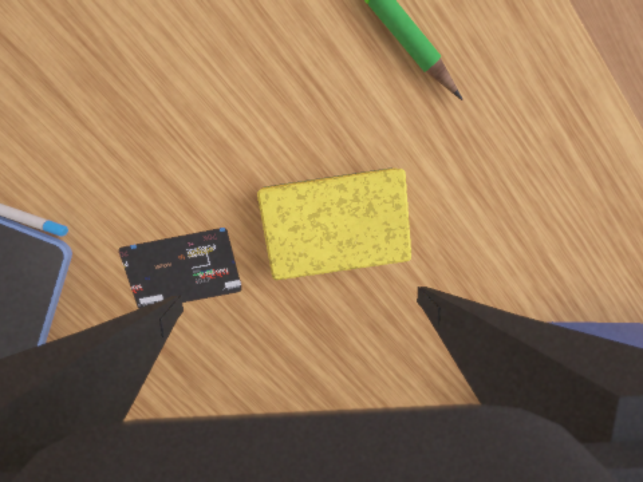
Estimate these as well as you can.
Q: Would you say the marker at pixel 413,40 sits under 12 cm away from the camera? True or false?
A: false
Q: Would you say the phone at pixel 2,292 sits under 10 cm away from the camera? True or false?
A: false
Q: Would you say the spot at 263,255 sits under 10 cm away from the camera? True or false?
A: false
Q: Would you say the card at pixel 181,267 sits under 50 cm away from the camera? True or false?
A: true
